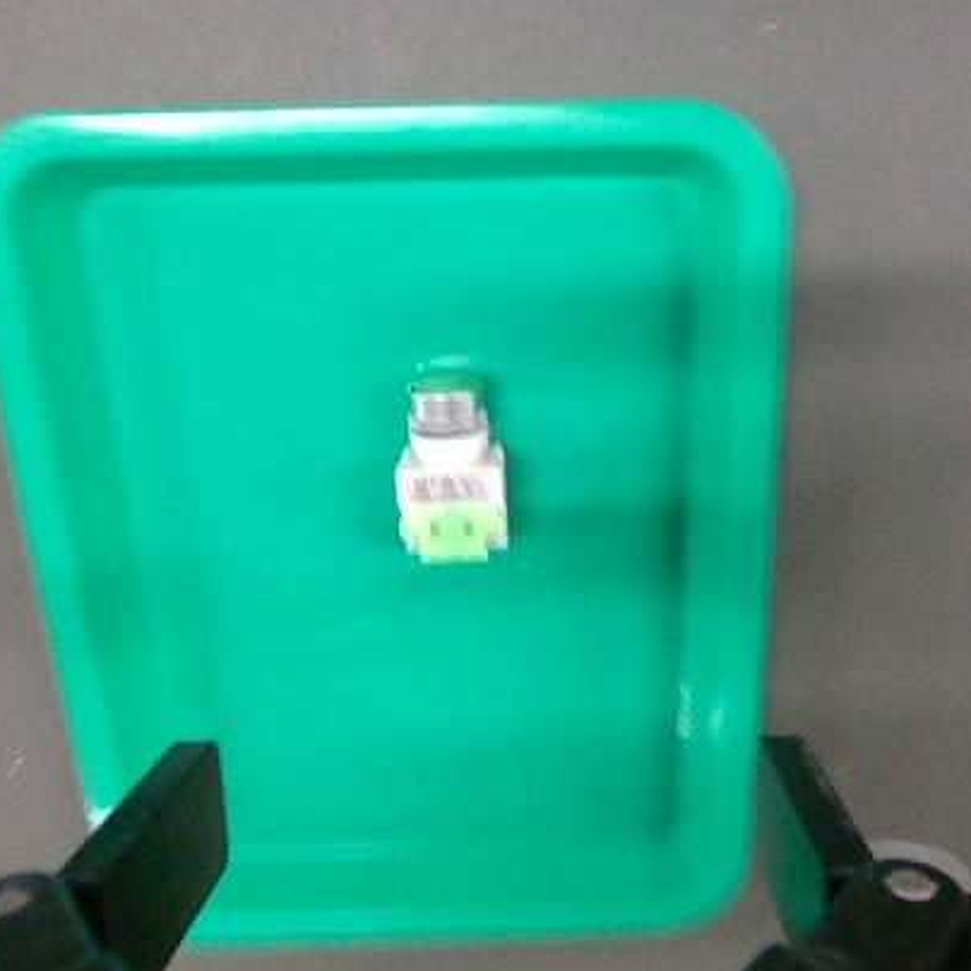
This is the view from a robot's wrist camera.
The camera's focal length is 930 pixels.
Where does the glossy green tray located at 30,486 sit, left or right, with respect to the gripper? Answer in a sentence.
The glossy green tray located at 30,486 lies to the gripper's left.
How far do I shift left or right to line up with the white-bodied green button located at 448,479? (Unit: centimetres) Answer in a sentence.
To be in line with the white-bodied green button located at 448,479, the fingertips should slide 2.6 centimetres to the left.
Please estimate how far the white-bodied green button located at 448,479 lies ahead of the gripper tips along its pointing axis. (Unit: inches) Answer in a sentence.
Along the tool axis, the white-bodied green button located at 448,479 sits beyond the tool tip by 6.4 inches.
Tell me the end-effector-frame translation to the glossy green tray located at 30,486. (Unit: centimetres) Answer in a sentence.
The TCP reaches the glossy green tray located at 30,486 after a tool-frame translation of 17.2 centimetres to the left, 3.5 centimetres up and 16.2 centimetres forward.
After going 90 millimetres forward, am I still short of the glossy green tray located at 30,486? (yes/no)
Yes.
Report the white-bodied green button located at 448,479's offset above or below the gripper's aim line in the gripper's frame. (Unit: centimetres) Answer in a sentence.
The up/down move of the end effector in its own frame that lines it up with the white-bodied green button located at 448,479 is 3.8 centimetres up.
